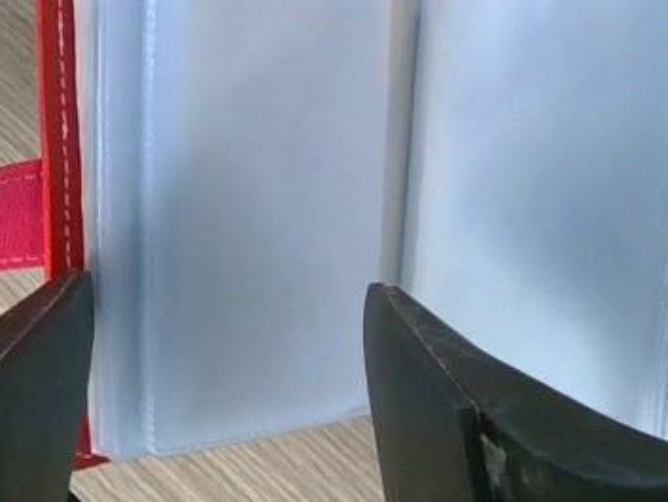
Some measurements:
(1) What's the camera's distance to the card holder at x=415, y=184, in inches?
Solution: 6.8 in or so.
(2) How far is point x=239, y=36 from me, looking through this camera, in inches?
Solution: Around 5.7 in.
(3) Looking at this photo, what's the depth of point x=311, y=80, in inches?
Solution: Somewhere near 6.1 in.
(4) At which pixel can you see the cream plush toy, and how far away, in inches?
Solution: I can't tell, because I don't see any cream plush toy.
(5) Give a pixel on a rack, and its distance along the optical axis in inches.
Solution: This photo doesn't show any rack.
